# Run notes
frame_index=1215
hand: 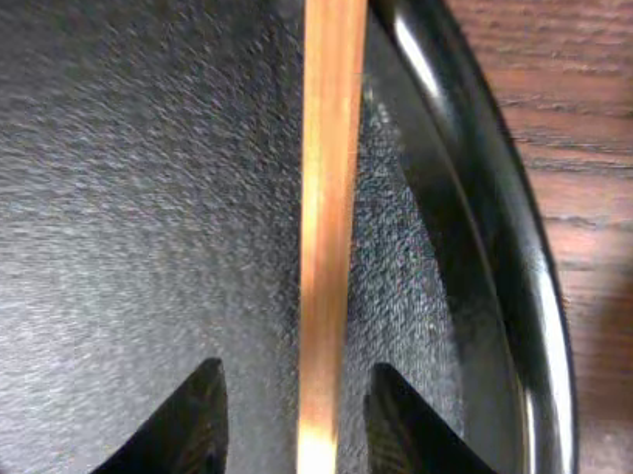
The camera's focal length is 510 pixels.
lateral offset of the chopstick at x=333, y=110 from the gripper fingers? right 0.006 m
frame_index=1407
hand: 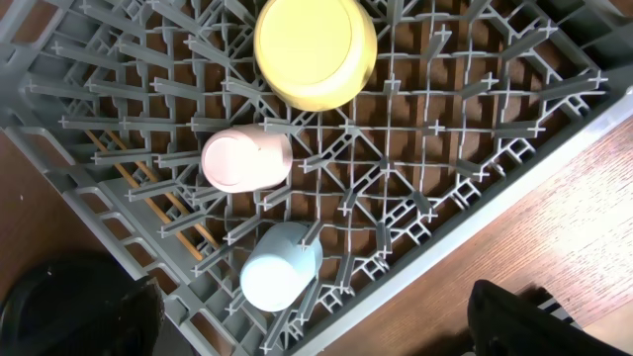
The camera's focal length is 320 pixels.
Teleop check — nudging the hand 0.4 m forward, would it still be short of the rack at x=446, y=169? nope
